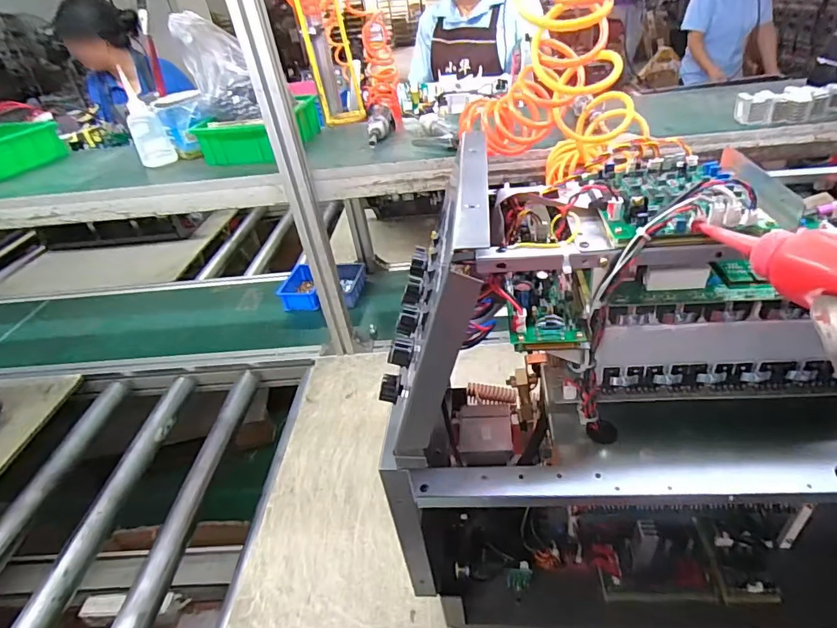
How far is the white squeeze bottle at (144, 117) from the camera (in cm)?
95.5
